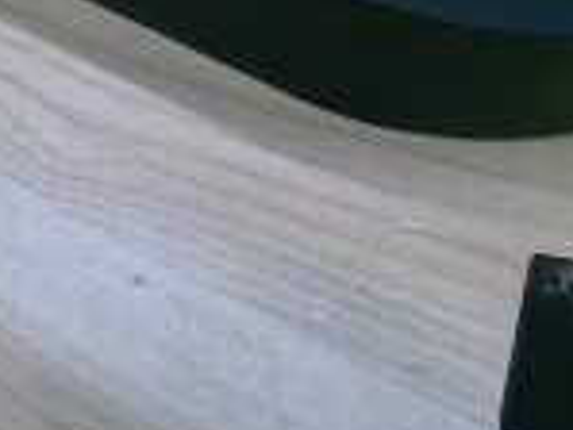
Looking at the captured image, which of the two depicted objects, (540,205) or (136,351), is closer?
(136,351)

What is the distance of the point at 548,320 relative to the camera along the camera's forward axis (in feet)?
0.312

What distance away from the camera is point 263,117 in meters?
0.172

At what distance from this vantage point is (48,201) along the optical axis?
152 mm

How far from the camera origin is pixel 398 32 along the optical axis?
15.5cm

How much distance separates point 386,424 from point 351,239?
35 mm

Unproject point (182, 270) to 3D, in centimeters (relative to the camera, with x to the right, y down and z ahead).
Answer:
(-1.9, 1.0, 15.0)

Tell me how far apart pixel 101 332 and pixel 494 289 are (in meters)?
0.071

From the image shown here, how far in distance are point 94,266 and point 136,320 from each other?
0.042ft

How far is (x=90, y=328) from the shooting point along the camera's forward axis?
0.141 m

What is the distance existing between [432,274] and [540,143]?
40 mm

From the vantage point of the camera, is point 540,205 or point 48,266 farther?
point 540,205

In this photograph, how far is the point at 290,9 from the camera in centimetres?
15.8

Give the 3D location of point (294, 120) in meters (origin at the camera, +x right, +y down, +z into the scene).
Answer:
(0.001, -0.019, 0.173)

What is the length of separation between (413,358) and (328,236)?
0.027m

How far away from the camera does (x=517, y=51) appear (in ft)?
0.514

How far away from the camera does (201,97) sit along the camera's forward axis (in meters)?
0.172

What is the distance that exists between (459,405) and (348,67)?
65mm

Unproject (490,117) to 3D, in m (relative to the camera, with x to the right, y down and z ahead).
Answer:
(0.038, -0.019, 0.173)

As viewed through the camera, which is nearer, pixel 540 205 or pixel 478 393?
pixel 478 393

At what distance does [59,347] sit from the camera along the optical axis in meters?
0.138
